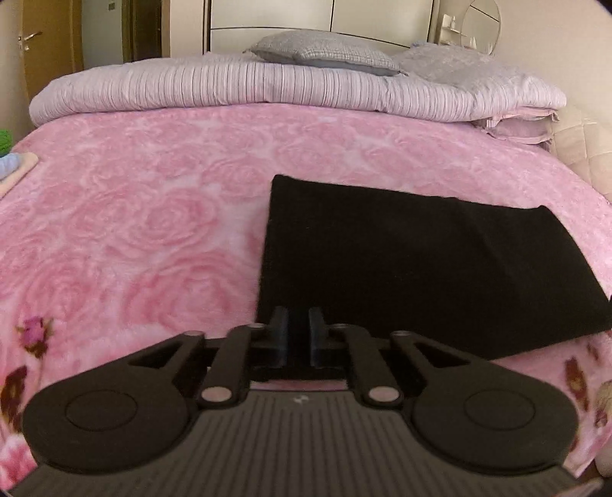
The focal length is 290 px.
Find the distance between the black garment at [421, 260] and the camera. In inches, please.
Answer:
9.5 in
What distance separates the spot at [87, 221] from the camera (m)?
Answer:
0.278 m
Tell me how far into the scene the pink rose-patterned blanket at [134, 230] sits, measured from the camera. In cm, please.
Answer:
27.6 cm
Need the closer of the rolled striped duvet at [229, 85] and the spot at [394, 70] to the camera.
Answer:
The rolled striped duvet at [229, 85]
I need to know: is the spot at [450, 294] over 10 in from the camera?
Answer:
No
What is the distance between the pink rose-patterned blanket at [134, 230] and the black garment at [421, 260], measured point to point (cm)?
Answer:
29.5 cm
